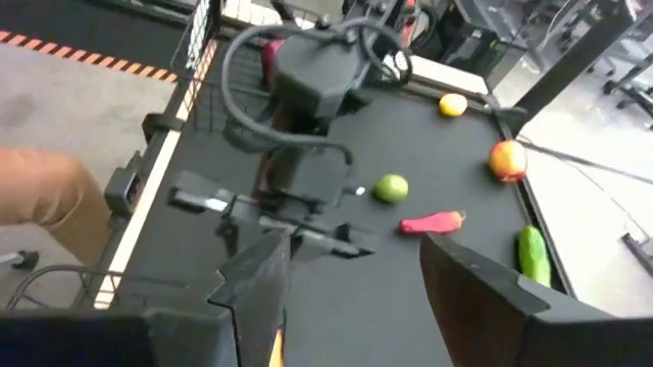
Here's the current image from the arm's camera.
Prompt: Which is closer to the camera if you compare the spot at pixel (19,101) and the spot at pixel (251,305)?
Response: The spot at pixel (251,305)

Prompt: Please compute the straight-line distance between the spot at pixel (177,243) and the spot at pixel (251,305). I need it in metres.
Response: 0.43 m

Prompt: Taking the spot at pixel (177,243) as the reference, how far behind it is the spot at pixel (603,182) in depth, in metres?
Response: 2.04 m

